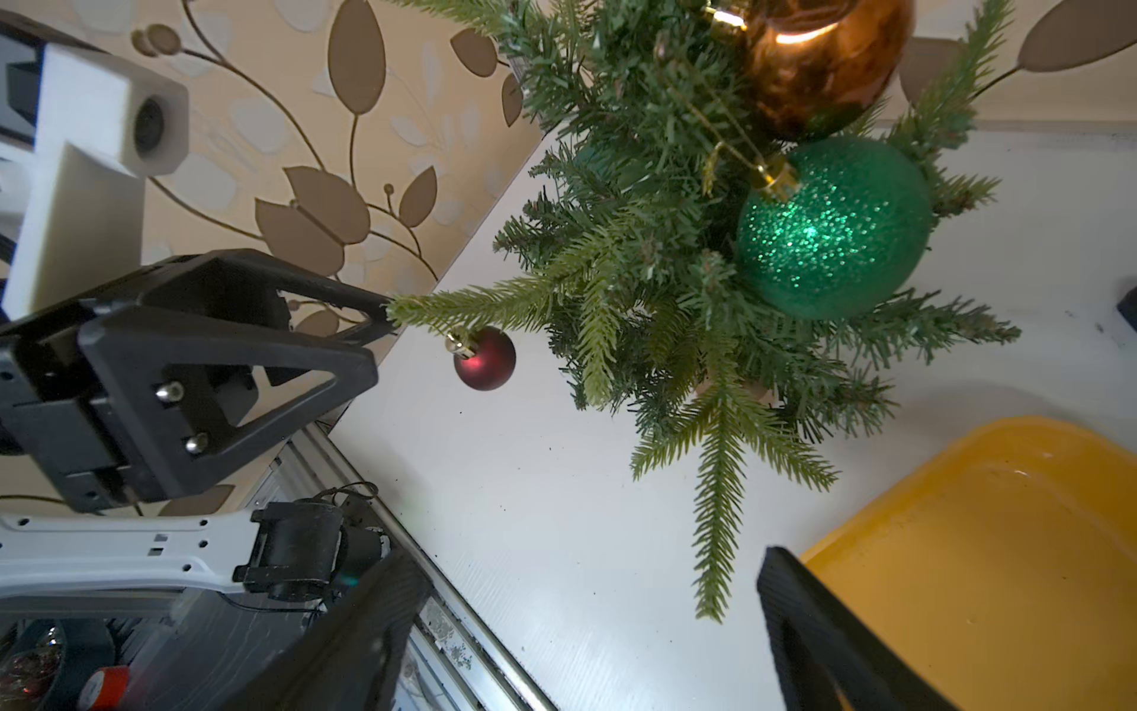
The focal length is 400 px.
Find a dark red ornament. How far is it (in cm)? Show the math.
Position in the image: (483, 378)
Edges: (455, 367), (515, 351)
Size in pixels = sqrt((515 - 455)^2 + (367 - 351)^2) = 62 px
Real size ≈ 2.6 cm
Depth = focal length * real size / size in pixels = 400 * 2.6 / 62 = 16.8 cm
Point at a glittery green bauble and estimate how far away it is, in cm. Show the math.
Position in the image: (831, 250)
Edges: (799, 191), (896, 289)
Size in pixels = sqrt((896 - 799)^2 + (289 - 191)^2) = 138 px
Real size ≈ 4.3 cm
Depth = focal length * real size / size in pixels = 400 * 4.3 / 138 = 12.5 cm
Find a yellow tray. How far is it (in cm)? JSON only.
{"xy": [985, 566], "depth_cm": 28.9}
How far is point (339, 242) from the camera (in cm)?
64.0
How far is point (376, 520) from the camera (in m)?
0.526
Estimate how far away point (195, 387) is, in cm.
16.1
